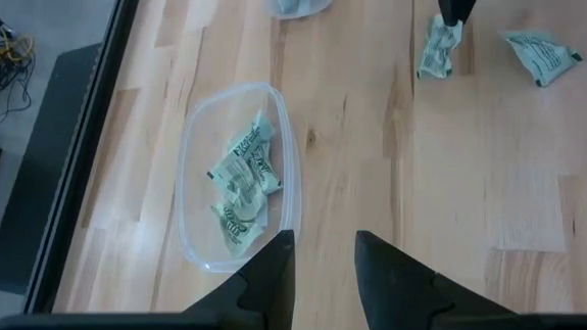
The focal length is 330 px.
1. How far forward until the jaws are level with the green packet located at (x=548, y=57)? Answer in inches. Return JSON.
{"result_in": 5}
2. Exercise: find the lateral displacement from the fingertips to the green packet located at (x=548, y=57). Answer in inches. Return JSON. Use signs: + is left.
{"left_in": -6}
